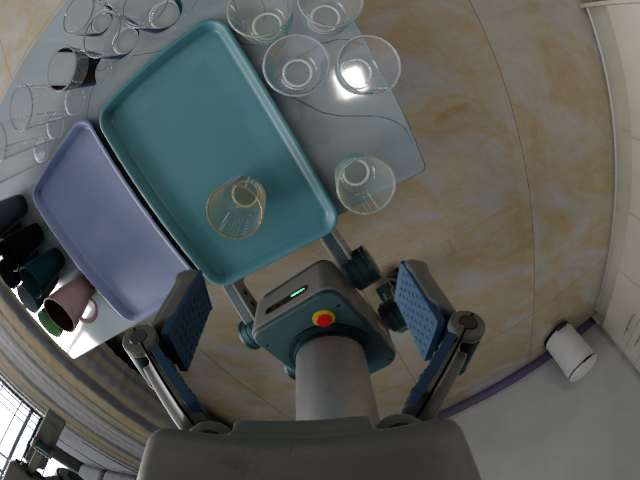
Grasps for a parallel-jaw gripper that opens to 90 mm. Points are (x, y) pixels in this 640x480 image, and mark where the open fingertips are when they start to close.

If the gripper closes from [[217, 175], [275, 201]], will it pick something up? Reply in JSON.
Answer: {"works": true}

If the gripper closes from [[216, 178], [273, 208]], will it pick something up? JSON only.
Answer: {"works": true}

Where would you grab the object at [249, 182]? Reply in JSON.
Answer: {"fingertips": [[218, 177], [272, 209]]}

